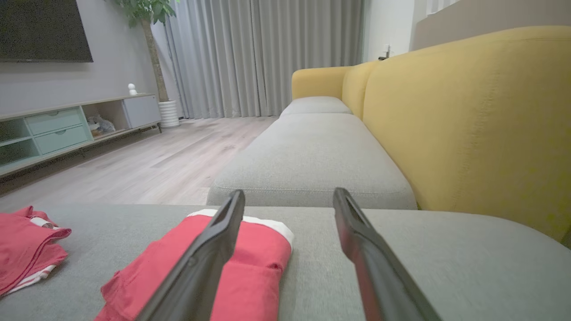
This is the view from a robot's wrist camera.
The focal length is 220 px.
How far from the spot at <407, 172> is the folded garment seen at <259, 249>? Use cm.
=> 61.0 cm
Which sits closer to the camera, the folded garment seen at <259, 249> or the spot at <407, 172>, in this frame?
=> The folded garment seen at <259, 249>
What distance is the spot at <132, 218> from the camera at? Use cm.
=> 38.8 cm
